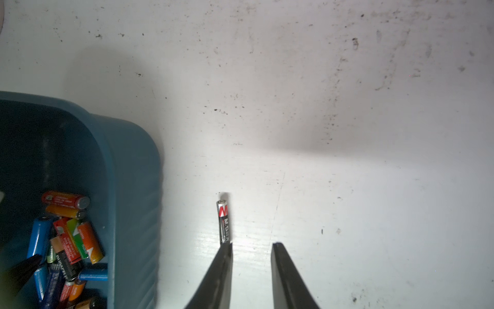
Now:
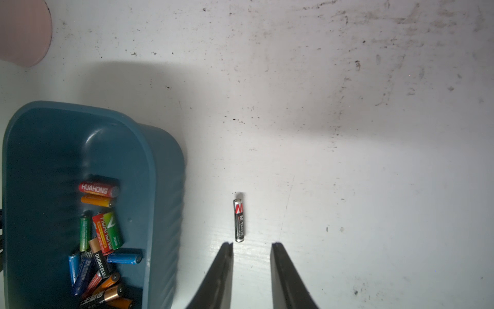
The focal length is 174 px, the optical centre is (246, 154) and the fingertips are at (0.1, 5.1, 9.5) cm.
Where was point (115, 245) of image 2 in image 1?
[83, 253]
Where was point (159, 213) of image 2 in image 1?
[126, 216]
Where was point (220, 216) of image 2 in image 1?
[203, 220]
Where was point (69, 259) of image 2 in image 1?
[34, 272]
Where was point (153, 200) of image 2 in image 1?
[114, 201]
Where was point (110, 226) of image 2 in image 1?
[76, 233]
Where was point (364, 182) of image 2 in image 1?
[363, 178]
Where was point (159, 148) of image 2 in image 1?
[121, 144]
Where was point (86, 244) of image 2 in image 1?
[53, 255]
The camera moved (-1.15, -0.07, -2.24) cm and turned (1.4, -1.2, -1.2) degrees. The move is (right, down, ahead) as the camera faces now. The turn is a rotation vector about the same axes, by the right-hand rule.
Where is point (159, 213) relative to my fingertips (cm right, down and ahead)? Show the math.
Match in image 1: (126, 216)
Lens distortion: small
With the camera's turn undone = (126, 216) rotated by (-1.4, 1.2, 1.2) degrees = (129, 217)
Parallax in x = 129 - 159 = -30 px
Pixels from centre = 129 - 246 = -117 px
Depth = (focal length × move right - pixels from centre × move ahead) / parallax = (174 × (-1.15) - (-117) × (-2.24)) / (-30) = (-200.1 - 262.08) / (-30) = -462.18 / (-30) = 15.4 cm
Right of the camera ≈ -7.8 cm
Down from the camera ≈ 4.9 cm
Offset = (right, down, depth) - fingertips = (-7.8, 4.9, 15.4) - (0.1, 5.1, 9.5) = (-7.9, -0.2, 5.9) cm
If I closed now, would that point be between the fingertips? no
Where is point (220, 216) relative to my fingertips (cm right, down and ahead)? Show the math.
Match in image 1: (203, 220)
Lens distortion: small
With the camera's turn undone = (203, 220) rotated by (-1.4, 1.2, 1.2) degrees = (205, 224)
Parallax in x = 205 - 220 = -15 px
Pixels from centre = 205 - 246 = -41 px
Depth = (focal length × move right - pixels from centre × move ahead) / parallax = (174 × (-1.15) - (-41) × (-2.24)) / (-15) = (-200.1 - 91.84) / (-15) = -291.94 / (-15) = 19.5 cm
Right of the camera ≈ -2.9 cm
Down from the camera ≈ 6.6 cm
Offset = (right, down, depth) - fingertips = (-2.9, 6.6, 19.5) - (0.1, 5.1, 9.5) = (-3.0, 1.5, 10.0) cm
If I closed now, would that point be between the fingertips? no
